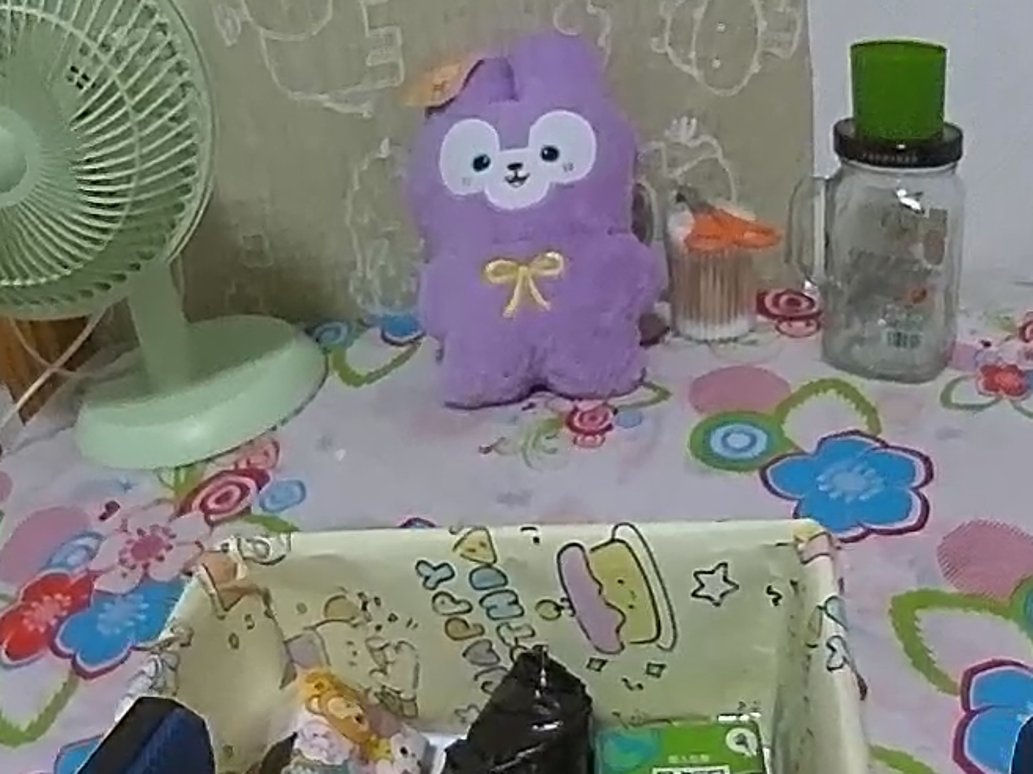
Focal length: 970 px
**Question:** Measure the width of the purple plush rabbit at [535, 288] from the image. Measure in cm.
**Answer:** I'd estimate 12.1 cm.

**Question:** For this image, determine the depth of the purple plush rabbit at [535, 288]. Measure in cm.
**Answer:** 51.7 cm, roughly.

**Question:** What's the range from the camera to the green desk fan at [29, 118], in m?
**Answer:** Looks like 0.373 m.

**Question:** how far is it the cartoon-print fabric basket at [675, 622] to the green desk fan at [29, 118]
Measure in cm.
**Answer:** It comes to 36.1 cm.

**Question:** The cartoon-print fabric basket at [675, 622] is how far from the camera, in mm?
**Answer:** I'd say 292 mm.

